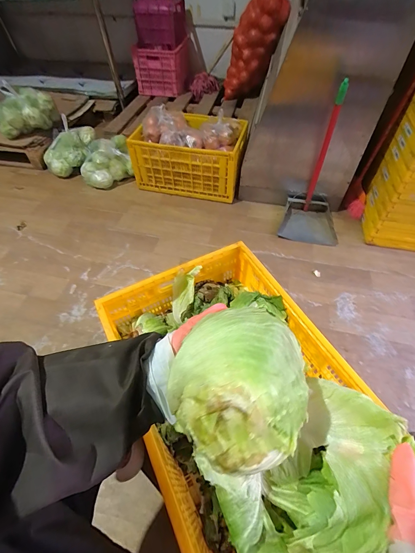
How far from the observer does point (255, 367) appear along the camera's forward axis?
0.196 metres

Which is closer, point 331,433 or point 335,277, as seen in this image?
point 331,433

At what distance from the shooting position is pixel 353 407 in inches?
9.98

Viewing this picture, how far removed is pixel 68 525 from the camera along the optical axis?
0.290 m

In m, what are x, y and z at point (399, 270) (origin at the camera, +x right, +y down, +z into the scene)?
(0.825, -0.024, 1.192)

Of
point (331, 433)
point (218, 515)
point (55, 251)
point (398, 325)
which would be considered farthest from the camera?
point (55, 251)

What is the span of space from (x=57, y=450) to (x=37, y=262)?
4.627ft

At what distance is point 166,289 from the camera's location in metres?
0.685

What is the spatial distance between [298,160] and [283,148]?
0.098 m

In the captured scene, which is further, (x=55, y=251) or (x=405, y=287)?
(x=55, y=251)

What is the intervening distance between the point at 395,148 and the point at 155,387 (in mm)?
1368

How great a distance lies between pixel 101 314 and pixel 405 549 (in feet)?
1.857

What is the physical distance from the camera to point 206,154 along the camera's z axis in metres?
1.375

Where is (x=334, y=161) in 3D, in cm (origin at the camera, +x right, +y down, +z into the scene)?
(59.5, -54.1, 129.7)

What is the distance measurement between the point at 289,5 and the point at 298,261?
1502mm

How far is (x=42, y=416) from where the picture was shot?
9.75 inches

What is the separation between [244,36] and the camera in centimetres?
175.4

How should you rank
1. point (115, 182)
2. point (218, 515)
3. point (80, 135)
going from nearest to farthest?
point (218, 515) < point (115, 182) < point (80, 135)

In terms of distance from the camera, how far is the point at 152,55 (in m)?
2.028

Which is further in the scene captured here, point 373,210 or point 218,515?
point 373,210

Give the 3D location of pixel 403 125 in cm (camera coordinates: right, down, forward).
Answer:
(78.4, -60.3, 110.7)

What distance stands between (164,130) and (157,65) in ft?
3.514

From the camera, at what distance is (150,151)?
5.047 ft
